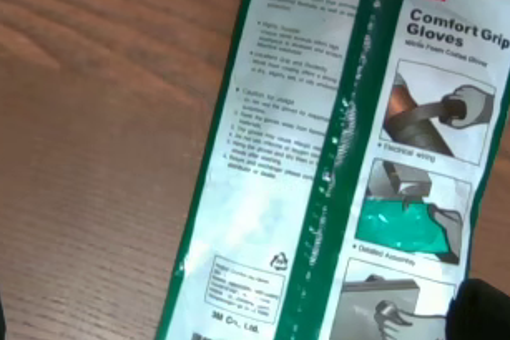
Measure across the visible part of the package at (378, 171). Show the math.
Real size ≈ 12.9 cm
Endpoints: (211, 132), (481, 195)
Apparent size = √((481 - 211)² + (195 - 132)²) = 277 px
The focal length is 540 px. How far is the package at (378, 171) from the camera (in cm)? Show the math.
Distance from the camera = focal length · real size / apparent size = 540 · 12.9 / 277 = 25.1 cm
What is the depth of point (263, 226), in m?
0.250
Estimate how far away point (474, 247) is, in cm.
25.8
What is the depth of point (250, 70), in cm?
25.7
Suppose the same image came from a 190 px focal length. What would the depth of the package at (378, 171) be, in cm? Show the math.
Distance from the camera = focal length · real size / apparent size = 190 · 12.9 / 277 = 8.8 cm
